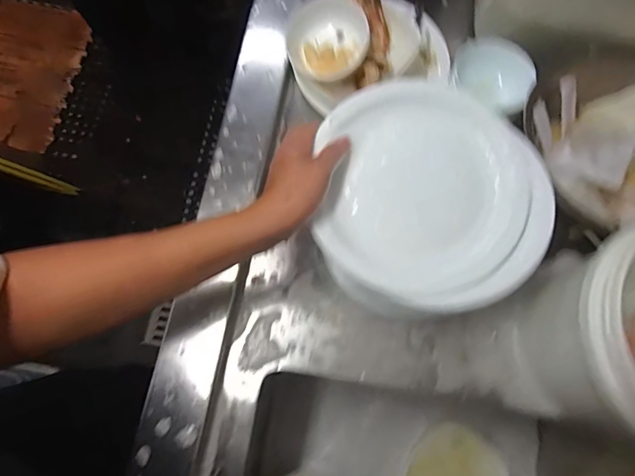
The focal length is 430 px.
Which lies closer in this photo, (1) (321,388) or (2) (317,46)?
(2) (317,46)

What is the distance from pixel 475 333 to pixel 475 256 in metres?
0.162

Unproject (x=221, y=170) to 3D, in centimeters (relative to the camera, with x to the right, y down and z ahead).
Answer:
(-13.1, -9.3, 58.8)

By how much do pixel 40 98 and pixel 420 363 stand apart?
178.6 cm

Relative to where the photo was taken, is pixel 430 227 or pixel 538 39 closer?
pixel 430 227

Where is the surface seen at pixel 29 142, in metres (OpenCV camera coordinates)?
(-1.068, -0.355, 1.602)

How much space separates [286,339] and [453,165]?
285mm

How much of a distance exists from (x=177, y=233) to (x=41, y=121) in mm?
1620

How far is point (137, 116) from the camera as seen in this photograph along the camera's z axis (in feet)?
5.323

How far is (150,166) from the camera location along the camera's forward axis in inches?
61.97

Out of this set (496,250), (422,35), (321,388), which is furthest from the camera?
(321,388)

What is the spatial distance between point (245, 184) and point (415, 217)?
0.231 meters

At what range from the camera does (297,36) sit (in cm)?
56.8

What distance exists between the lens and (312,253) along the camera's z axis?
57.0 cm

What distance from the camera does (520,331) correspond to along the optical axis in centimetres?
53.7

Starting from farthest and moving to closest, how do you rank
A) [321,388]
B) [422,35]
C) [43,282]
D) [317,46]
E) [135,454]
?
1. [321,388]
2. [422,35]
3. [317,46]
4. [135,454]
5. [43,282]

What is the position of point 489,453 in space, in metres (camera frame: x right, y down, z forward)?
(0.299, 0.373, 0.755)

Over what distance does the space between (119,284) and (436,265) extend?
0.300 meters

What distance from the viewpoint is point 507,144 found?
0.468 meters

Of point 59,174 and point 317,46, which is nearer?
point 317,46

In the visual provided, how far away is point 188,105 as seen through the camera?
1.675 metres

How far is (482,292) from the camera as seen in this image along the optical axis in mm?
427

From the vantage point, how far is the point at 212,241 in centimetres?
39.2
